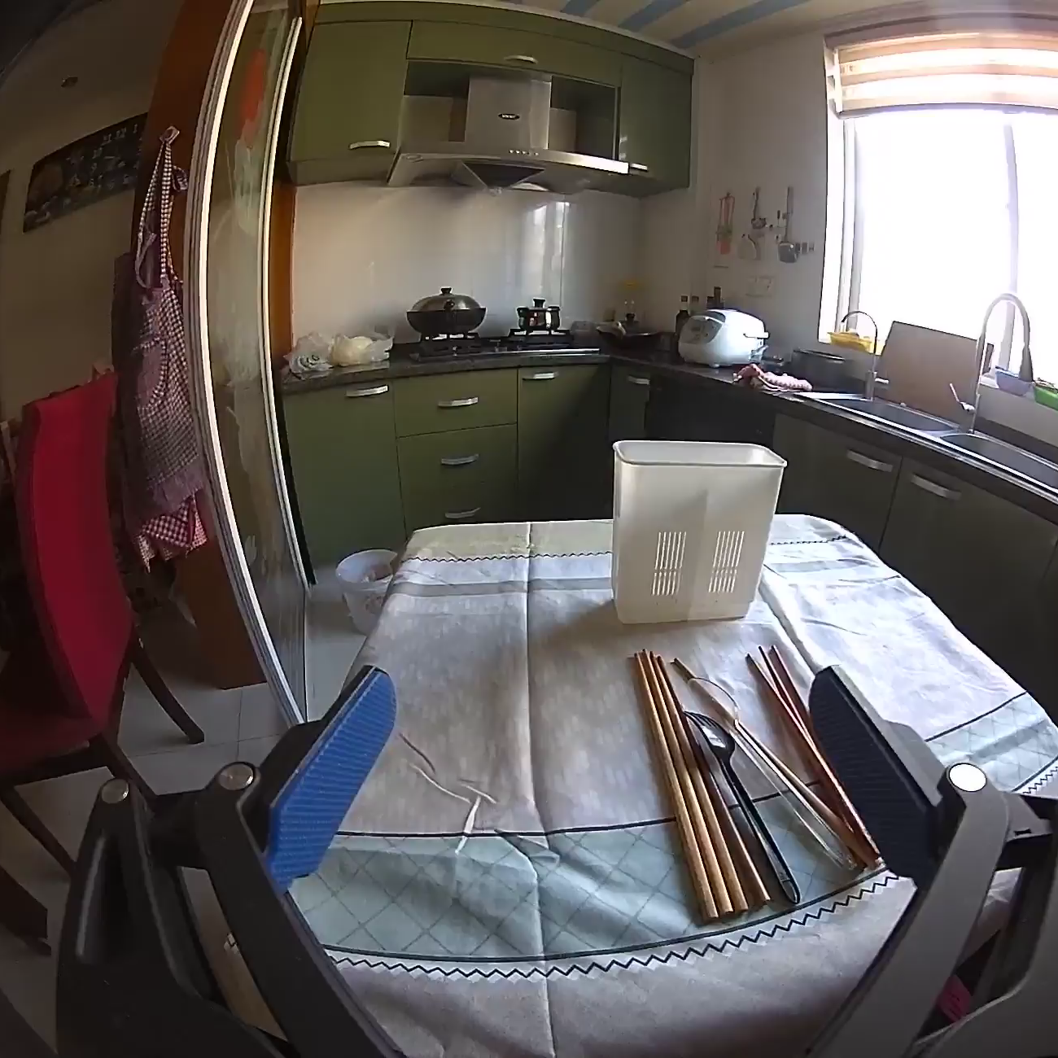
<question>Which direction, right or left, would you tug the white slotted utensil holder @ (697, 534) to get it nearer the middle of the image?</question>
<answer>left</answer>
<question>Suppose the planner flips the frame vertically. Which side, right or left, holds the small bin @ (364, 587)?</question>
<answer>left</answer>
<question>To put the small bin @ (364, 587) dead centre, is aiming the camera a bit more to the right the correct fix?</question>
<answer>no</answer>
